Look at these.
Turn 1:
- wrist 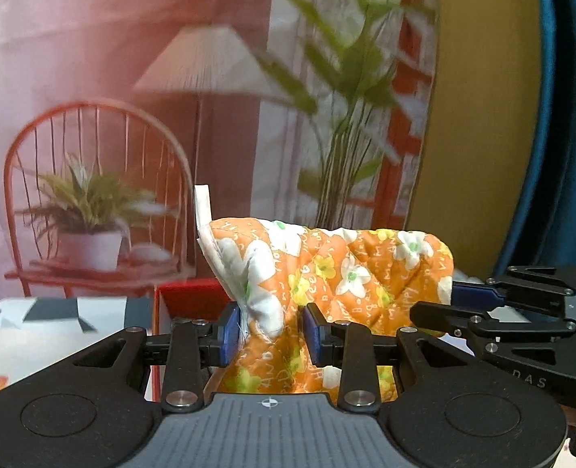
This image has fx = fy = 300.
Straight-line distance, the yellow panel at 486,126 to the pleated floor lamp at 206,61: fifty-nine centimetres.
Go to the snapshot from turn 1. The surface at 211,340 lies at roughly ten centimetres from the camera.
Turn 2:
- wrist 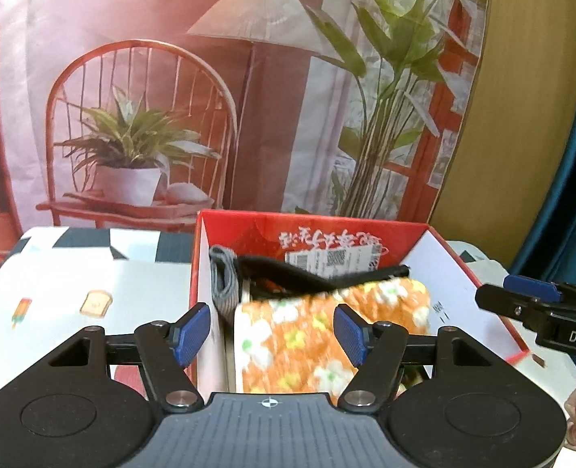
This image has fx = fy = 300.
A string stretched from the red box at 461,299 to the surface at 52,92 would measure seventy-two centimetres.
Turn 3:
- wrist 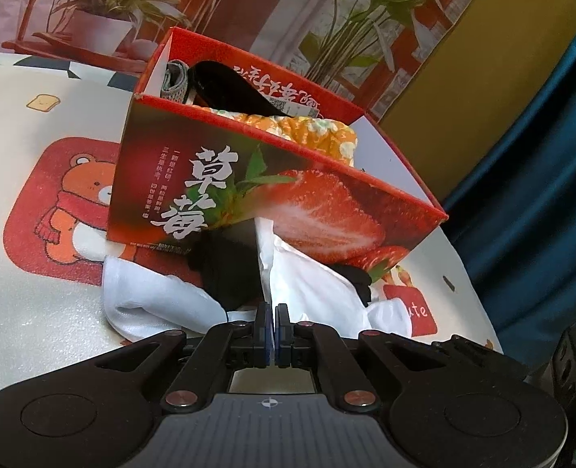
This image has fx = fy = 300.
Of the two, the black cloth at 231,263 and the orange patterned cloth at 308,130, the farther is the orange patterned cloth.
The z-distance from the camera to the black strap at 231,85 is twenty-eight centimetres.
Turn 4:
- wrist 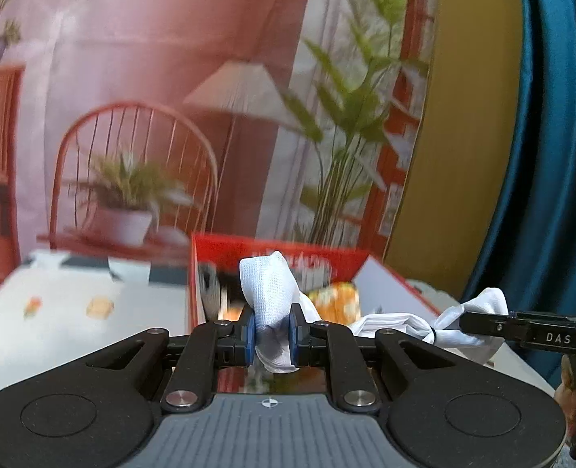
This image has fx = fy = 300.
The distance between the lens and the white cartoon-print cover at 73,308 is thirty-six centimetres.
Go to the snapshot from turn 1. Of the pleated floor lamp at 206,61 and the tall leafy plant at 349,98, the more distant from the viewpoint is the tall leafy plant.
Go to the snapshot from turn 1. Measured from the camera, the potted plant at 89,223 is forty-eight centimetres away.
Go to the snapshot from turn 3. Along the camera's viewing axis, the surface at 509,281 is fifty-one centimetres out.
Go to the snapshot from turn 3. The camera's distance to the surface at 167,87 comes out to twenty-seven centimetres.
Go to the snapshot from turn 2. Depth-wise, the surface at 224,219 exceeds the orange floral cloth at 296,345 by five centimetres.
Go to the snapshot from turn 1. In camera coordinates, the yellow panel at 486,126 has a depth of fifty-four centimetres.
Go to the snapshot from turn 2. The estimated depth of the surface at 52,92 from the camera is thirty-nine centimetres.
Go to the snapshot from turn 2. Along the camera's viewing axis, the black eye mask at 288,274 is twenty-eight centimetres out.
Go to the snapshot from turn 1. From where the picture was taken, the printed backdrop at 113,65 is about thirty-eight centimetres away.
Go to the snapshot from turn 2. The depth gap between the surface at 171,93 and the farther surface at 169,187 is ten centimetres.
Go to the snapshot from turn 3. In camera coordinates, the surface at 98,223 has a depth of twenty-one centimetres.
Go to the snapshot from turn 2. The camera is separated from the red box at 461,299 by thirty centimetres.
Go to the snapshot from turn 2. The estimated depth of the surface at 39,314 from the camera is twenty-seven centimetres.
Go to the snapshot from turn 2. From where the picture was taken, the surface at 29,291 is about twenty-nine centimetres away.
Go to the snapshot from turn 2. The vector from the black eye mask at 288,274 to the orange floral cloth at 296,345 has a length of seven centimetres.
